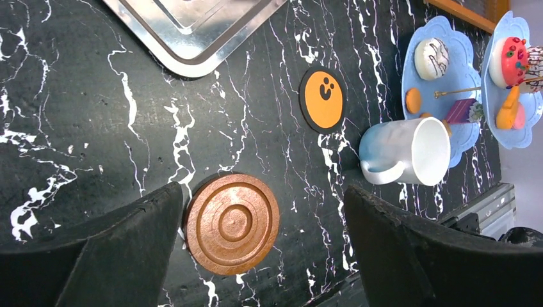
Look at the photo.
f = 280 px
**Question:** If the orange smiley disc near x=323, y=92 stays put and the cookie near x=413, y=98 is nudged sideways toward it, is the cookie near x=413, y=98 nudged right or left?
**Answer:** left

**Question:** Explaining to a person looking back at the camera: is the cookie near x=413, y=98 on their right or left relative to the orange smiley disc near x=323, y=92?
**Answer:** left

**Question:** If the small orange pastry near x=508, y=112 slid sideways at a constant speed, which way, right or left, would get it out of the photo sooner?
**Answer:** right

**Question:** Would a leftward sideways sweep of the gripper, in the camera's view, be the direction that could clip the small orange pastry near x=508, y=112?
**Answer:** no

